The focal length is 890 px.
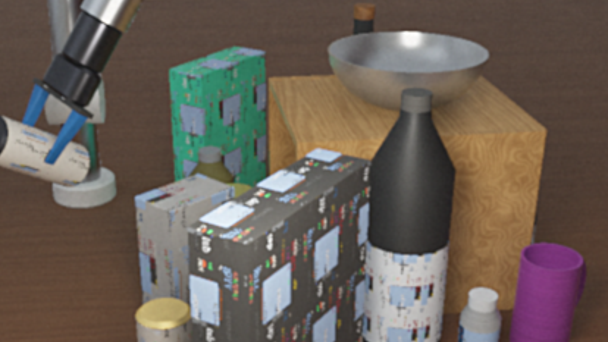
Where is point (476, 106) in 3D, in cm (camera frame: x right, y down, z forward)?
(20.9, -7.8, 110.0)

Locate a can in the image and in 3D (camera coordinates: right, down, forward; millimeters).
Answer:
[28, 151], at (-301, -21, 972)

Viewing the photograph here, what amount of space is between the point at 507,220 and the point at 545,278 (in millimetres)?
105

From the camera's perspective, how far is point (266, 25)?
2514 mm

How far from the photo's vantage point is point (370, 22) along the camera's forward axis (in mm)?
1297

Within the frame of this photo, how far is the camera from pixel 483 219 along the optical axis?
104.7 centimetres

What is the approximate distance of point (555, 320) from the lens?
3.230ft

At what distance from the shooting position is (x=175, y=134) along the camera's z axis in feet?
4.324

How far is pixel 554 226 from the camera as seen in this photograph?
4.343ft

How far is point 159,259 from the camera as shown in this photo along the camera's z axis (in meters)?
1.008

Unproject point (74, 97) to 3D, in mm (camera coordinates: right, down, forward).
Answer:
(-253, -80, 982)

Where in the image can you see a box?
(221, 112)

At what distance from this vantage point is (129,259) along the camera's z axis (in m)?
1.212
